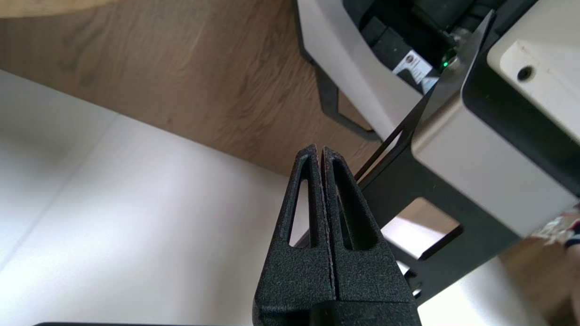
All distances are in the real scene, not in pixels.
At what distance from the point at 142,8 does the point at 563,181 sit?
74.8cm

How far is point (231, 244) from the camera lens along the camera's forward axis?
0.679 meters

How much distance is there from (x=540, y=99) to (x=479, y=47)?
0.058 m

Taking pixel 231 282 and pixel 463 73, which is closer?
pixel 463 73

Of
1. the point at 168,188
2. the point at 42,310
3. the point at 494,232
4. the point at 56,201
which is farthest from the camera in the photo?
the point at 168,188

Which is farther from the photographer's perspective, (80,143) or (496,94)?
(80,143)

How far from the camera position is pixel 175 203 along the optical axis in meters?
0.695

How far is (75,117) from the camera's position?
29.76 inches

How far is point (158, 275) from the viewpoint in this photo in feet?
1.782

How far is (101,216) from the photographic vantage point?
57.8 centimetres

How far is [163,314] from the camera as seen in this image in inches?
19.46

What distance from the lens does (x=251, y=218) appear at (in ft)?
2.552

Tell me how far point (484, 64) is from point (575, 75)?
0.055 m

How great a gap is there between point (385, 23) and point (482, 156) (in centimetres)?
38.5

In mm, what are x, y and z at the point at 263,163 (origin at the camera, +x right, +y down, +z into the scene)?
(-83, 1, 959)

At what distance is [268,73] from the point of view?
0.778 metres

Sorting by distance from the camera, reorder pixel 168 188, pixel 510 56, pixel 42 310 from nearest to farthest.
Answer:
pixel 510 56 < pixel 42 310 < pixel 168 188

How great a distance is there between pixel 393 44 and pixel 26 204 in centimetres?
69.8

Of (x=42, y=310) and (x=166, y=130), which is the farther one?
(x=166, y=130)

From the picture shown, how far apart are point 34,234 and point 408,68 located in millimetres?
703

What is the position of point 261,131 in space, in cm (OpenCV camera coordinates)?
(-8.1, -9.0, 88.4)

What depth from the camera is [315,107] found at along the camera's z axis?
33.99 inches

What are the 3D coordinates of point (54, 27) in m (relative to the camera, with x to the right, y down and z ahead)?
(-0.492, -0.282, 0.642)
